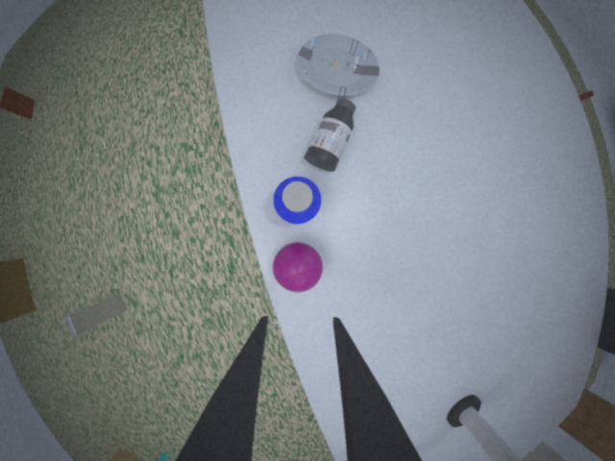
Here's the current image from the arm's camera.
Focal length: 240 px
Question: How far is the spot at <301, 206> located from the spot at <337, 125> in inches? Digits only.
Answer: 5.5

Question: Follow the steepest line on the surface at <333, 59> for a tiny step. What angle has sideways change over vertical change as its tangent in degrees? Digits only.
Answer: 90

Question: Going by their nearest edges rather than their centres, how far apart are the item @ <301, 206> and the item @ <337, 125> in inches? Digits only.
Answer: 1.4

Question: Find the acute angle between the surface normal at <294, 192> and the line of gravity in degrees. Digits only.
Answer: 0

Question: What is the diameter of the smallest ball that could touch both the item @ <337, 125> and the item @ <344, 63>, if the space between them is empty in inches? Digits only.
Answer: 0.6

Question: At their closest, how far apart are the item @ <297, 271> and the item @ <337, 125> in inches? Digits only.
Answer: 4.2

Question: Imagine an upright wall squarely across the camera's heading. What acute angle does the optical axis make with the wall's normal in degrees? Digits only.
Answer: 87

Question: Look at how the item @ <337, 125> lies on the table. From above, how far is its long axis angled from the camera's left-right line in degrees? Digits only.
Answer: 66

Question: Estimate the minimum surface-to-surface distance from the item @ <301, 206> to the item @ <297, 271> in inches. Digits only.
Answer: 0.9

